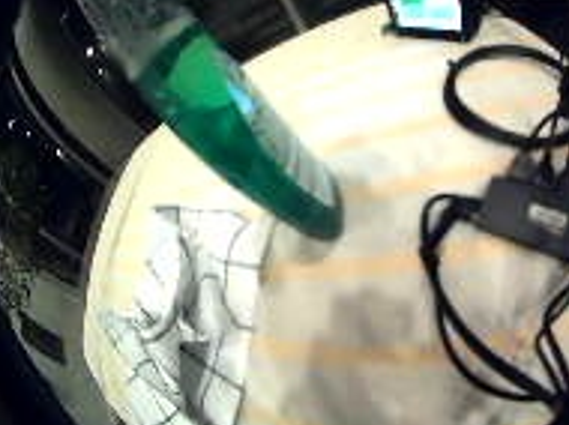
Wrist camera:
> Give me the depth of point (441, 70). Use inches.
The depth is 7.5in.
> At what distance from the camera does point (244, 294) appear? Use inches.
Its depth is about 8.7in.
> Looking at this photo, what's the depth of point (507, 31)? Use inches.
Roughly 5.9in.
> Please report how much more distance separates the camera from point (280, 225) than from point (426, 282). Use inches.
3.6in farther.
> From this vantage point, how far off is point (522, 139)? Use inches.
Estimated at 4.5in.
